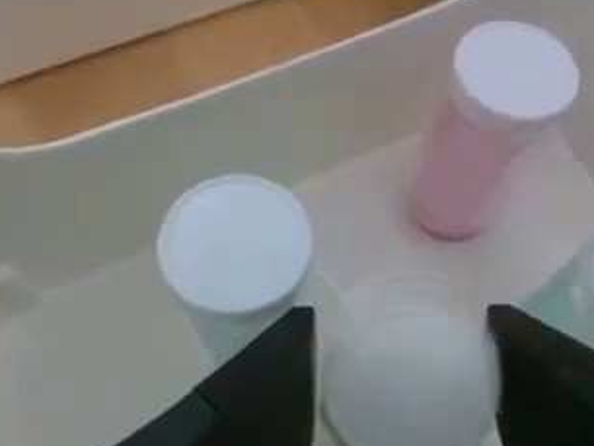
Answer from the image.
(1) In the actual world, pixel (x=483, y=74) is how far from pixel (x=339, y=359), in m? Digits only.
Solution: 0.068
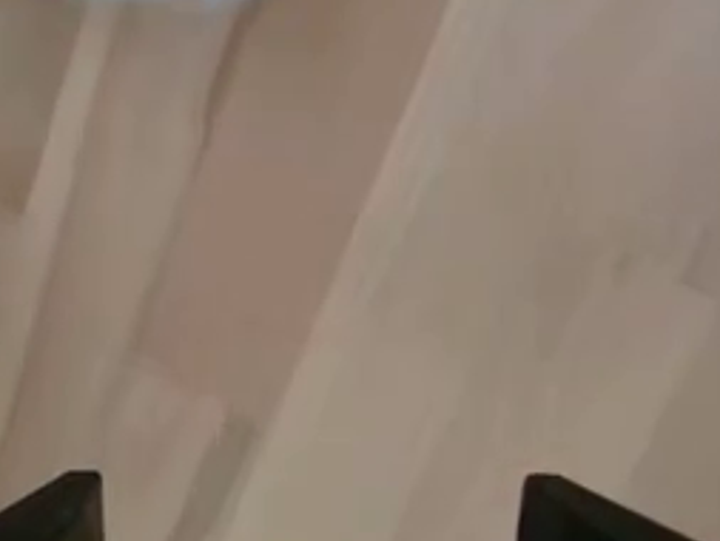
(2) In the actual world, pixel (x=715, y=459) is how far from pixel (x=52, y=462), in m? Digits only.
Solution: 0.192
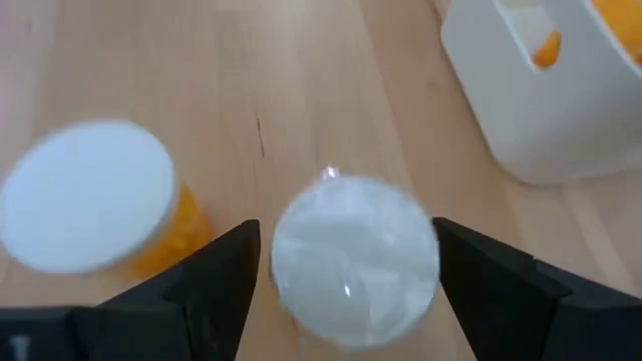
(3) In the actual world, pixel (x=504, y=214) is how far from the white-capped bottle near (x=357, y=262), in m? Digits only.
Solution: 0.110
